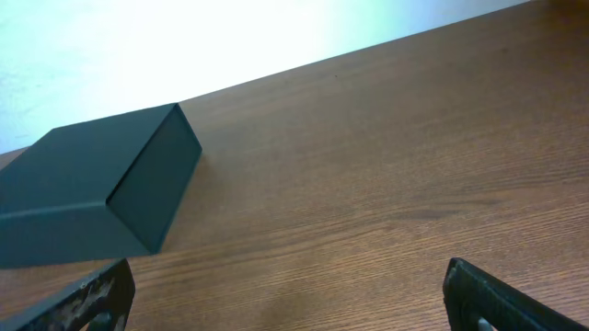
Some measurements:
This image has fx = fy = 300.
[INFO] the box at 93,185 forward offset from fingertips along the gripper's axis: 17.6 cm
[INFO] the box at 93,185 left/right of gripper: left
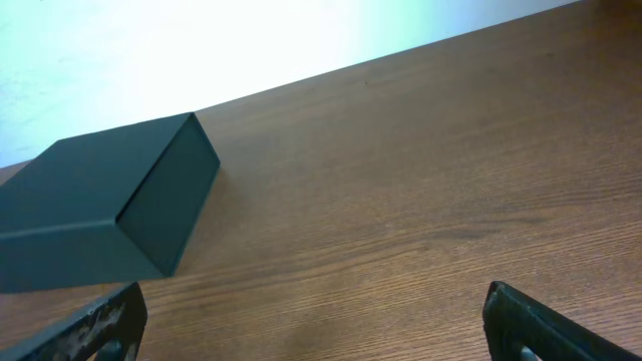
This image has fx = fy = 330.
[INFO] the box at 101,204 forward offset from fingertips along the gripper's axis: 17.3 cm
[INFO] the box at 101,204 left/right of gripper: left
